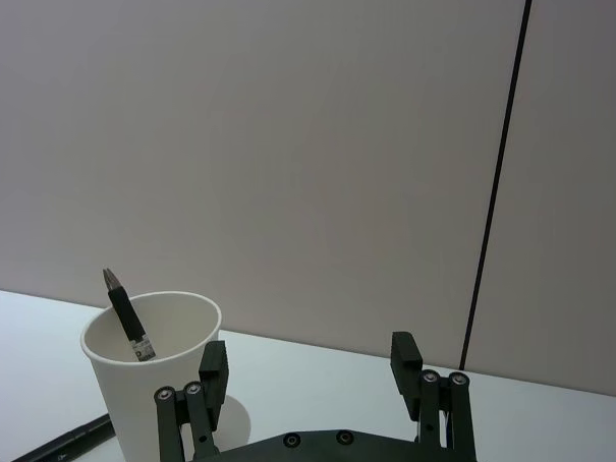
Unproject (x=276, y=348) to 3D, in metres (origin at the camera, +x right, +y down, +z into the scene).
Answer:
(-0.035, 0.129, 0.438)

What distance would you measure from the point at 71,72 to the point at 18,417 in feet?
1.085

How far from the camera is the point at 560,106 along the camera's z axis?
305 millimetres

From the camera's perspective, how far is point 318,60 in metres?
0.336

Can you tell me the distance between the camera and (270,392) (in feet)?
1.259

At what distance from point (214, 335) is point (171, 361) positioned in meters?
0.030

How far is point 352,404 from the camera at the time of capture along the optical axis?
0.375 metres

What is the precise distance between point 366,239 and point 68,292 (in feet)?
1.300

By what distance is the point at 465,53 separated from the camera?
0.308 m

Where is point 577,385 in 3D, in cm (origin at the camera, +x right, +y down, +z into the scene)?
(26.4, 15.1, 39.3)

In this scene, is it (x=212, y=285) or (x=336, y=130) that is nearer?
(x=336, y=130)

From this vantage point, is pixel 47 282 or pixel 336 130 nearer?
pixel 336 130

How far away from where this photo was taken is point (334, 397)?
15.00 inches

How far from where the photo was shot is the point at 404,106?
0.334 metres

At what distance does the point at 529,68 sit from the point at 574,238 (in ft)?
0.481

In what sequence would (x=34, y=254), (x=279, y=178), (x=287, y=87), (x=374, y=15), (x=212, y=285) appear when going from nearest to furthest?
1. (x=374, y=15)
2. (x=287, y=87)
3. (x=279, y=178)
4. (x=212, y=285)
5. (x=34, y=254)

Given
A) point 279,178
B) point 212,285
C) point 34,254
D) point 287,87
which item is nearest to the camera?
point 287,87

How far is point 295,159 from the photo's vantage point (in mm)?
375

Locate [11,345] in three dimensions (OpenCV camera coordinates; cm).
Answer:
(-32.4, 12.6, 42.8)

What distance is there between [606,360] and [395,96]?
314mm

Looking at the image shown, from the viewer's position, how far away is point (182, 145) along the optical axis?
397 millimetres

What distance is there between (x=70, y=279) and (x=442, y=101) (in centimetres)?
48.1

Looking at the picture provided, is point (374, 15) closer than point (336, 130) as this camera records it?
Yes
